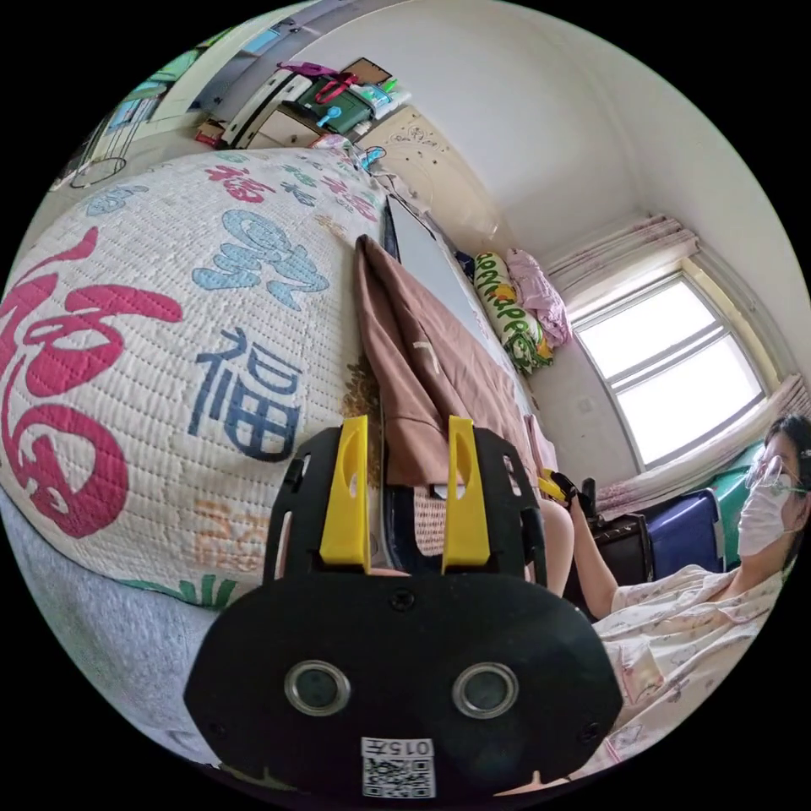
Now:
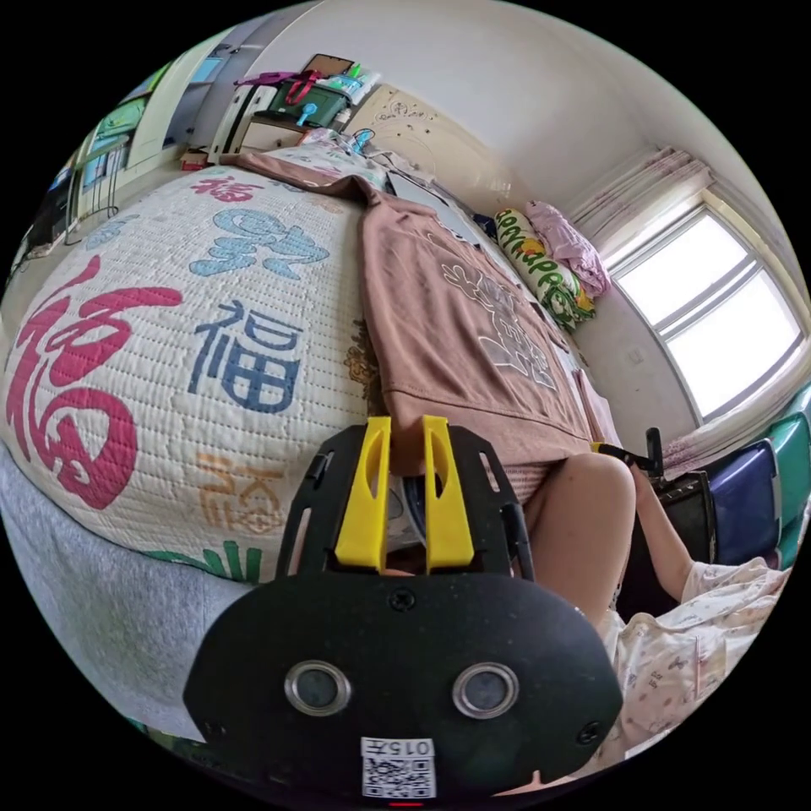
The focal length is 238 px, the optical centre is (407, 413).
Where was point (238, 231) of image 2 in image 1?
[245, 240]
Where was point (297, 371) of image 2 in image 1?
[298, 419]
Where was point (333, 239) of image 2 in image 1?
[333, 267]
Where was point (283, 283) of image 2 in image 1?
[285, 313]
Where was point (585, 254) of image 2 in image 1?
[553, 307]
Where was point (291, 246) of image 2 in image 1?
[295, 269]
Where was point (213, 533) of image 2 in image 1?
[196, 569]
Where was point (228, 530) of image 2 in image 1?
[215, 567]
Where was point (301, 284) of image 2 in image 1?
[301, 317]
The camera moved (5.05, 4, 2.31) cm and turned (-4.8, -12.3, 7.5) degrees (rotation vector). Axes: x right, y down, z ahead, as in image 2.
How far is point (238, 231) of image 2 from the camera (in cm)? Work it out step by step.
In image 1: (245, 240)
Lens distortion: too large to triangulate
Depth ≈ 25.4 cm
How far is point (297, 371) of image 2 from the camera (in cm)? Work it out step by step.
In image 1: (298, 419)
Lens distortion: too large to triangulate
Depth ≈ 22.4 cm
